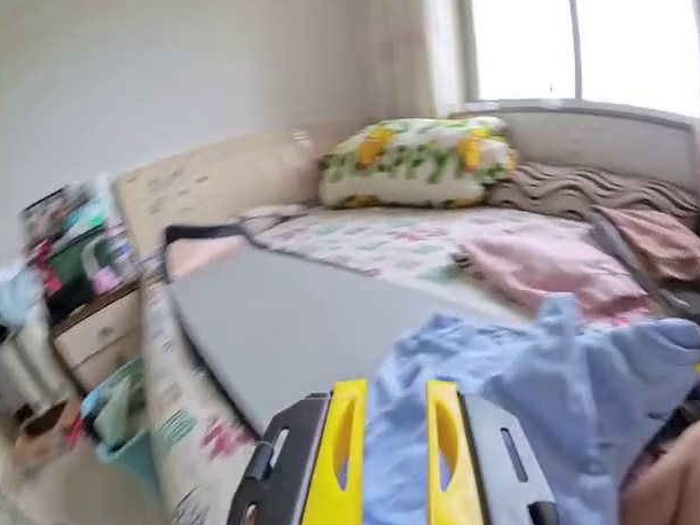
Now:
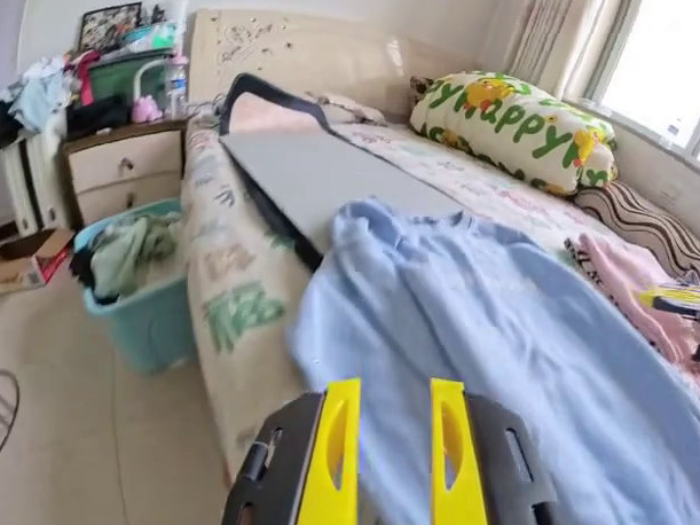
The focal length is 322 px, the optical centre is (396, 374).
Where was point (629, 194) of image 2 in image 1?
[533, 170]
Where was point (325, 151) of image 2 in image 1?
[244, 270]
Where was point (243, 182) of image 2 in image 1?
[180, 327]
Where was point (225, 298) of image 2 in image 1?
[167, 425]
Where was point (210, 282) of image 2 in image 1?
[159, 416]
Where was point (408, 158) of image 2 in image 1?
[317, 241]
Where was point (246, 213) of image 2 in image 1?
[183, 354]
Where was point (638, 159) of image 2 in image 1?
[534, 132]
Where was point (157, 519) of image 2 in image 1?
out of view
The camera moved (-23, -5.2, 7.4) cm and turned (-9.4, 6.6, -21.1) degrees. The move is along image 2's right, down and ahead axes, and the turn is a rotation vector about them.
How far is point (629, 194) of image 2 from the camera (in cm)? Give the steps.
Same point in image 1: (533, 170)
Lens distortion: too large to triangulate
Estimated depth ≈ 113.6 cm
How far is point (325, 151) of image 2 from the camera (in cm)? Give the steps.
Same point in image 1: (244, 270)
Lens distortion: too large to triangulate
Estimated depth ≈ 78.7 cm
